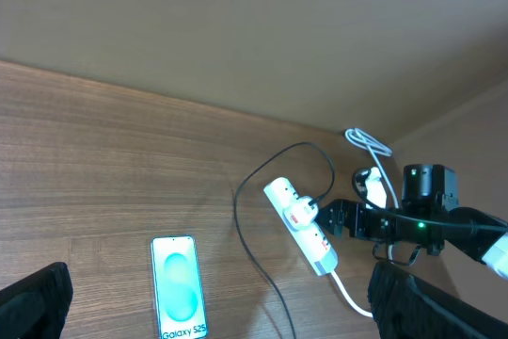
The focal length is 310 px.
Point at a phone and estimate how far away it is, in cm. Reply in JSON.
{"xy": [178, 285], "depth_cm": 44.1}
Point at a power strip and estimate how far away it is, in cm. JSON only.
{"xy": [316, 248], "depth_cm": 59.2}
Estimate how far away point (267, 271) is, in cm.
54.1
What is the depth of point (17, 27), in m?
0.43
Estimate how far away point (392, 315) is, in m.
0.08
